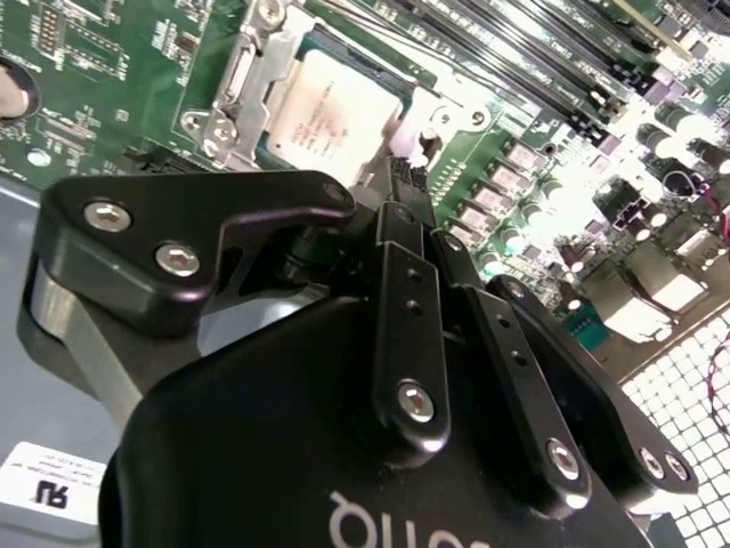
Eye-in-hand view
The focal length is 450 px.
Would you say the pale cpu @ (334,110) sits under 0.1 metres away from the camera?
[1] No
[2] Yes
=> [1] No
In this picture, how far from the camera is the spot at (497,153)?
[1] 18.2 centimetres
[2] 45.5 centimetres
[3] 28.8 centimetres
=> [1] 18.2 centimetres
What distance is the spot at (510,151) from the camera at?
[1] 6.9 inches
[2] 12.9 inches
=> [1] 6.9 inches
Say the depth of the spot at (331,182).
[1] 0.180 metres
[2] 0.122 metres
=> [2] 0.122 metres
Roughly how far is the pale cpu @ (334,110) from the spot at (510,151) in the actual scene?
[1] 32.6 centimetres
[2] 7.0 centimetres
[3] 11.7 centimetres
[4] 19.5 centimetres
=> [2] 7.0 centimetres
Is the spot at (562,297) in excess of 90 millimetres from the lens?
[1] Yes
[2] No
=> [1] Yes
